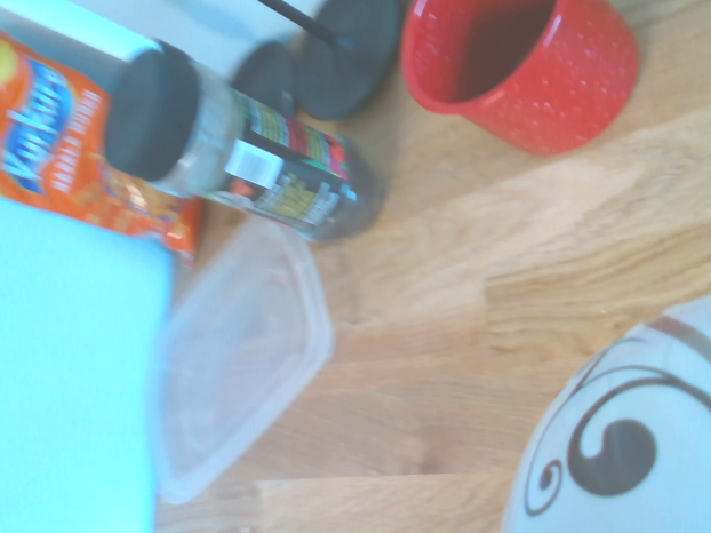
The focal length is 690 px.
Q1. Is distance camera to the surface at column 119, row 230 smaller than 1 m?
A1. yes

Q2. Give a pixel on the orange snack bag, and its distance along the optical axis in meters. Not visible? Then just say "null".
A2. column 78, row 161, 0.59 m

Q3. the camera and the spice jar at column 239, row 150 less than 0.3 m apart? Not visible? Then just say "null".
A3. no

